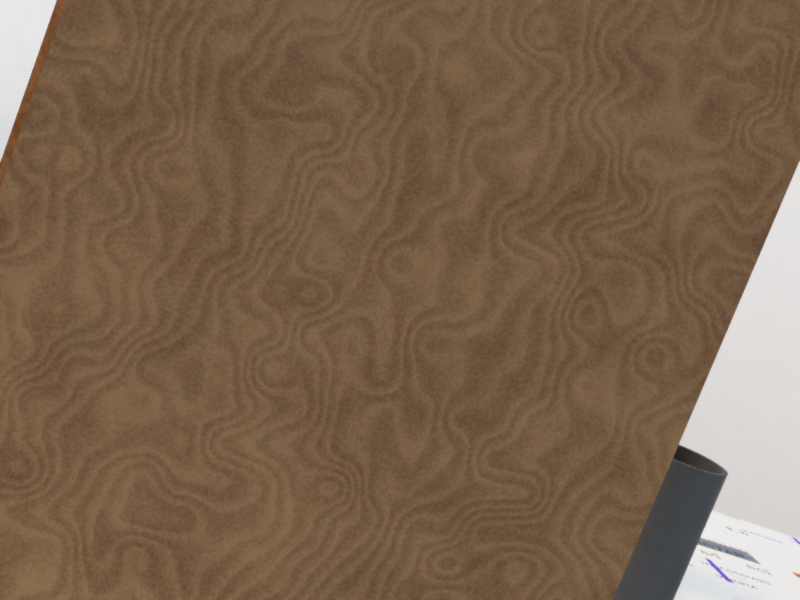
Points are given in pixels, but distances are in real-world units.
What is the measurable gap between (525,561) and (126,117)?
8.60 inches

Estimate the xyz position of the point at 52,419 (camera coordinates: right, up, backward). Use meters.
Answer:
(-0.123, -0.042, -0.565)

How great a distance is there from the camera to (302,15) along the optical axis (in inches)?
21.53

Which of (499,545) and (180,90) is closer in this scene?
(180,90)

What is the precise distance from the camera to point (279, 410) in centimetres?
57.4

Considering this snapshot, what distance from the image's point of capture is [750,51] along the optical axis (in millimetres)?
568

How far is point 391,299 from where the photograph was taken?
571 mm

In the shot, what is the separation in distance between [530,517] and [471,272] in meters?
0.096

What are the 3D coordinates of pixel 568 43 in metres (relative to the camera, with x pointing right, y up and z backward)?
(0.059, 0.090, -0.559)

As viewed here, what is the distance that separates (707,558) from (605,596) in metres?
0.760

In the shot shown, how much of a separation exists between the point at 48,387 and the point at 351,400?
0.107m

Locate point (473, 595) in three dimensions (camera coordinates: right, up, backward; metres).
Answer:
(0.027, -0.110, -0.597)

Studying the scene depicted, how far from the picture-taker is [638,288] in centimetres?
58.0

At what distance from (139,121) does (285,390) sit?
108 mm

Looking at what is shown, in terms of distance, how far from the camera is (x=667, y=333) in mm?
585

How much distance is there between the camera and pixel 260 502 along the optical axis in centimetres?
58.0

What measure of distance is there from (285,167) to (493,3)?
3.61 inches

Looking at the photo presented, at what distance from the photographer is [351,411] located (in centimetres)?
57.7

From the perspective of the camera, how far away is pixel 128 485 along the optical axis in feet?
1.880
